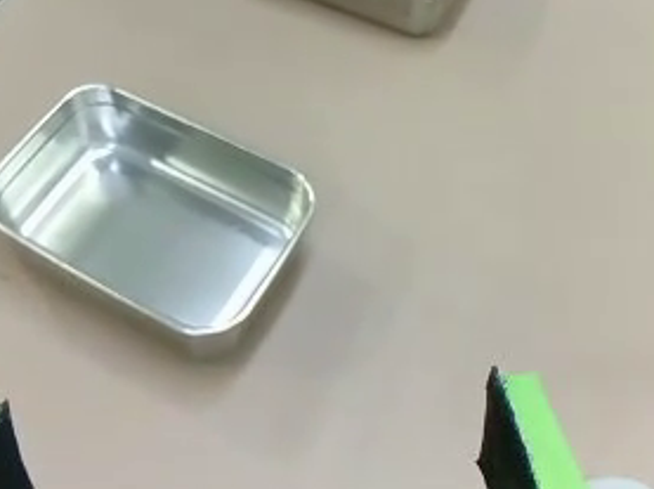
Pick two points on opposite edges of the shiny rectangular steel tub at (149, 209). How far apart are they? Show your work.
True span ~ 18.0 cm
Edges: (28, 133), (272, 278)
Apparent span = sqrt((272 - 28)**2 + (278 - 133)**2) = 284 px
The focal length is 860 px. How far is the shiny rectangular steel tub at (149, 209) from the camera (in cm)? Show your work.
Distance from the camera = focal length * true span / apparent span = 860 * 18.0 / 284 = 54.5 cm
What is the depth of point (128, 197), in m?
0.57
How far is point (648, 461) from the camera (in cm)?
44.5
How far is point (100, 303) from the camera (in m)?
0.52
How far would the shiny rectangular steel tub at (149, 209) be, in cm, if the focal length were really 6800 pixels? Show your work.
Distance from the camera = focal length * true span / apparent span = 6800 * 18.0 / 284 = 431.0 cm
